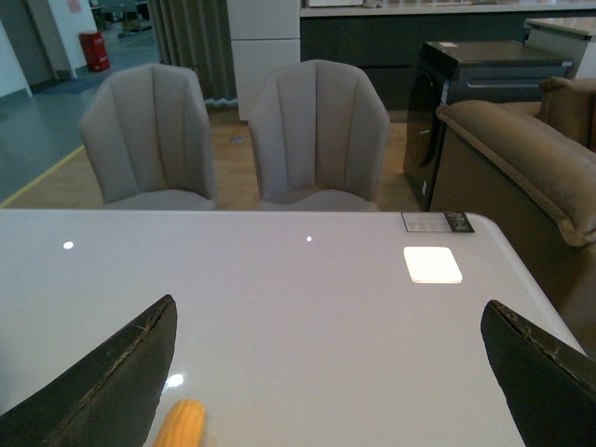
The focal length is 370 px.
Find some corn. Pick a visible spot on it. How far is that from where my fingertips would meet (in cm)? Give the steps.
Where the fingertips would meet: at (327, 311), depth ≈ 10.0 cm
Corn: at (181, 430), depth ≈ 37.2 cm
Ahead = object depth - fingertip depth = 37.2 - 10.0 = 27.2 cm
Right of the fingertips ≈ -12.6 cm
Down from the fingertips ≈ 18.3 cm
Distance = sqrt(ahead^2 + right^2 + down^2) = sqrt(27.2^2 + (-12.6)^2 + 18.3^2) = 35.1 cm
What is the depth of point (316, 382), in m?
0.476
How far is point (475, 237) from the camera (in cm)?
75.5
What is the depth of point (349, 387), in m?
0.470
